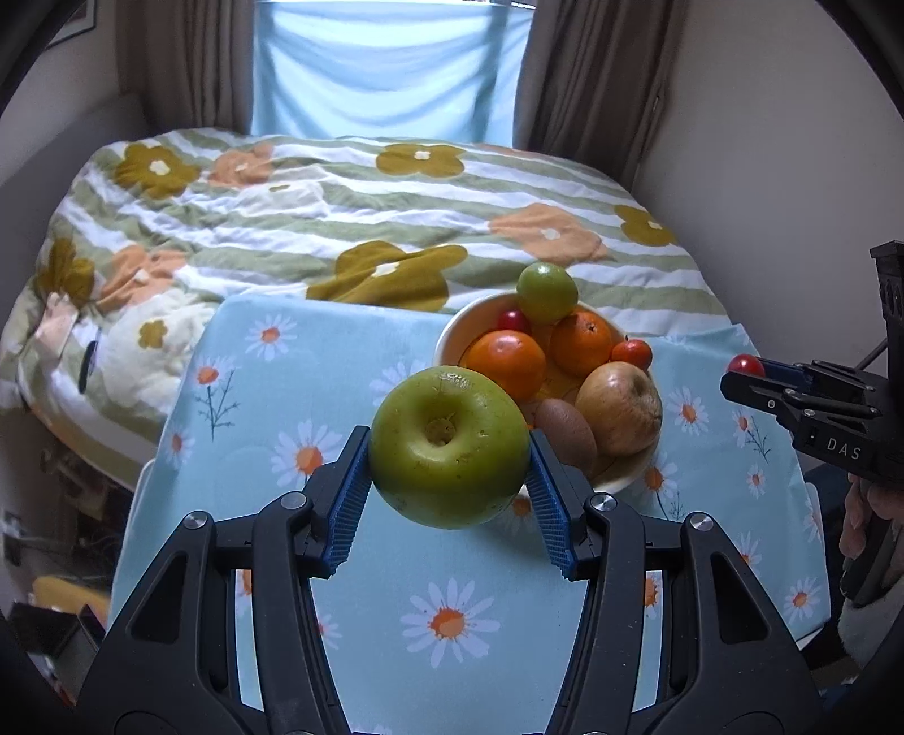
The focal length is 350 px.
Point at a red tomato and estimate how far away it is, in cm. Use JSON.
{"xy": [742, 363], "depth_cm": 16.1}
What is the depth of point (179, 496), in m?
0.194
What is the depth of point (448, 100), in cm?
118.6
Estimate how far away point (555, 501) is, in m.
0.081
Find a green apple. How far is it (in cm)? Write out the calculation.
Pixel: (450, 442)
Opposite edges: (369, 447), (528, 447)
Size in the image = 528 - 369 = 159 px
Physical size ~ 5.0 cm
Distance from the camera = focal length * physical size / size in the image = 350 * 5.0 / 159 = 11.0 cm
